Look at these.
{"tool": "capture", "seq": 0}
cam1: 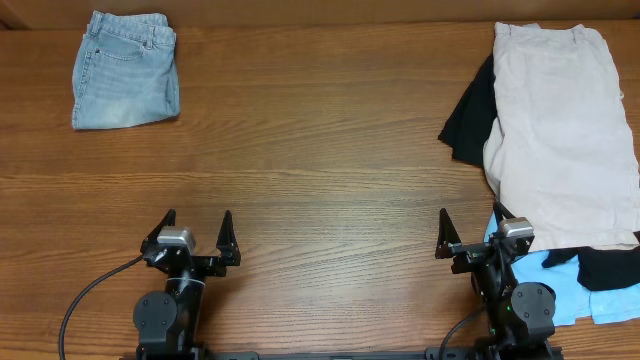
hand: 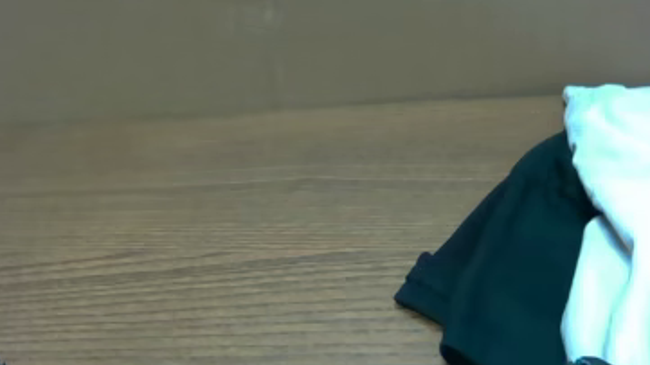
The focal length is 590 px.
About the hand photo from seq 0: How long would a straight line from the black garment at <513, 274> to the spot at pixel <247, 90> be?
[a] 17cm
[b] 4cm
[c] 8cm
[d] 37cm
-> d
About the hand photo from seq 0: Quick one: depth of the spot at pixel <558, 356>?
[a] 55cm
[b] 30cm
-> b
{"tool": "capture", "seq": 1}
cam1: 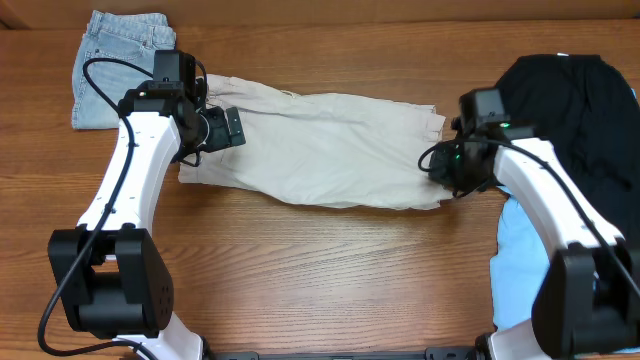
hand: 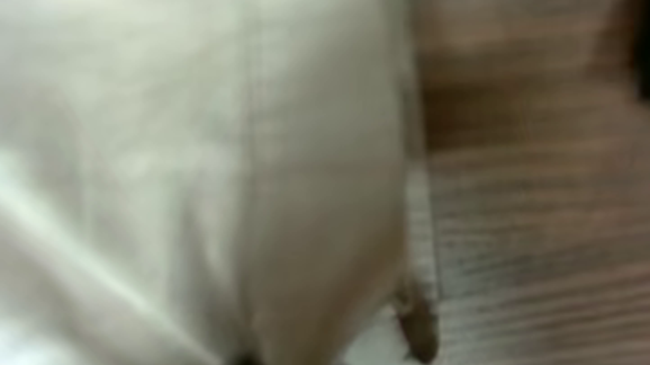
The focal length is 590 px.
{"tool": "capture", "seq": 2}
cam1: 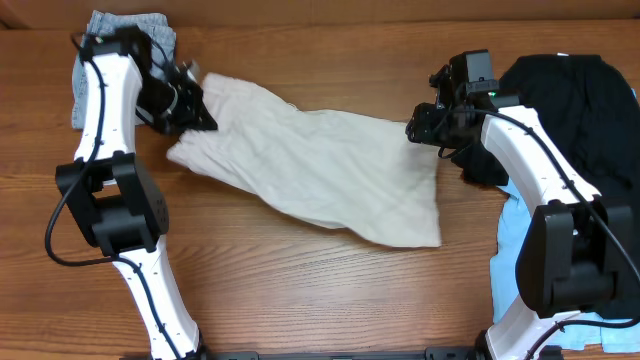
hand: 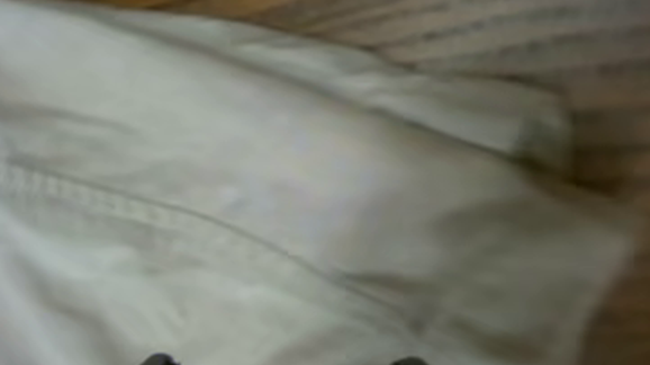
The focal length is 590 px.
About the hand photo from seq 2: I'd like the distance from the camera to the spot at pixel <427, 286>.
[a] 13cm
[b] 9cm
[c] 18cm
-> c
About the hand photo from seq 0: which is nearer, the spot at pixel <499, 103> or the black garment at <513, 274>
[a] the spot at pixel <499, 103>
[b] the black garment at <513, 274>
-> b
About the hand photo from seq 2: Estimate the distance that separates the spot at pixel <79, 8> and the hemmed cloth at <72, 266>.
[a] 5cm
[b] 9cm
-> b
